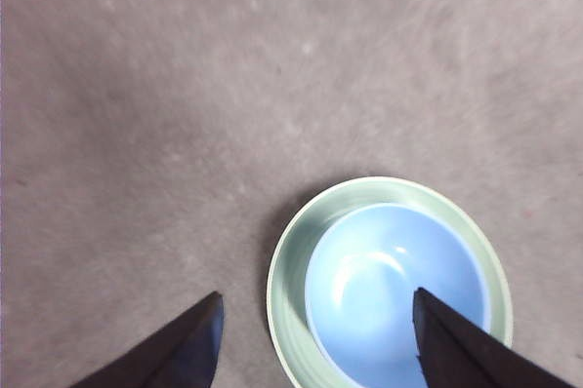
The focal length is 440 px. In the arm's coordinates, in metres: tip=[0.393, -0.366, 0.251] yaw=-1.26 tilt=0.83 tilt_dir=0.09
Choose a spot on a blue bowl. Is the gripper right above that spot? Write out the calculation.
Blue bowl: at (383, 252)
Where the gripper would land: (251, 368)
Offset right in the image ≈ 0.105 m
Offset up in the image ≈ 0.091 m
Image right, in the arm's axes = (cos(yaw), sin(yaw)) = (cos(-1.26), sin(-1.26)) = (0.306, -0.952)
Image up, in the arm's axes = (-sin(yaw), cos(yaw)) = (0.952, 0.306)
Move = offset right × image right + offset up × image up = 0.105 × (0.306, -0.952) + 0.091 × (0.952, 0.306) = (0.119, -0.072) m
Target = tip + move = (0.393, -0.366) + (0.119, -0.072) = (0.512, -0.438) m
Distance to move = √(0.119² + (-0.072)²) = 0.139 m
Lined up (within 0.02 m)? 0.139 ≥ 0.02, so no
